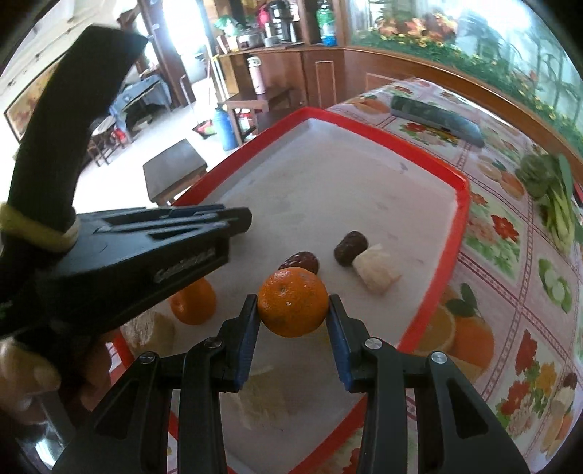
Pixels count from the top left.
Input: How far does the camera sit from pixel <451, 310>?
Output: about 12.8 cm
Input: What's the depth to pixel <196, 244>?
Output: about 8.0 cm
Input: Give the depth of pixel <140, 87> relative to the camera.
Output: about 204.0 cm
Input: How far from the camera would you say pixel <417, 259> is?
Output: about 15.0 cm
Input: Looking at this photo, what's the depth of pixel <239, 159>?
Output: about 20.6 cm
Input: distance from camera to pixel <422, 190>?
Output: about 18.4 cm
